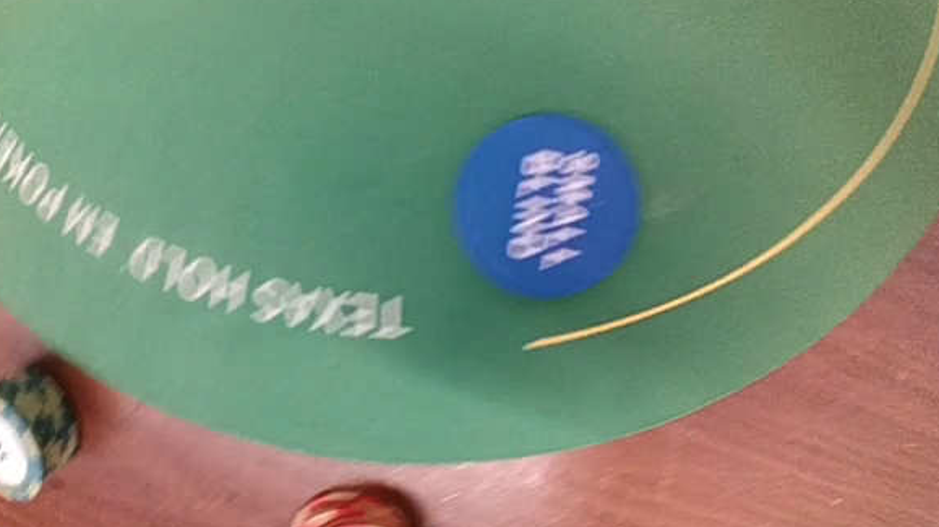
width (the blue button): 49 mm
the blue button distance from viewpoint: 138 mm
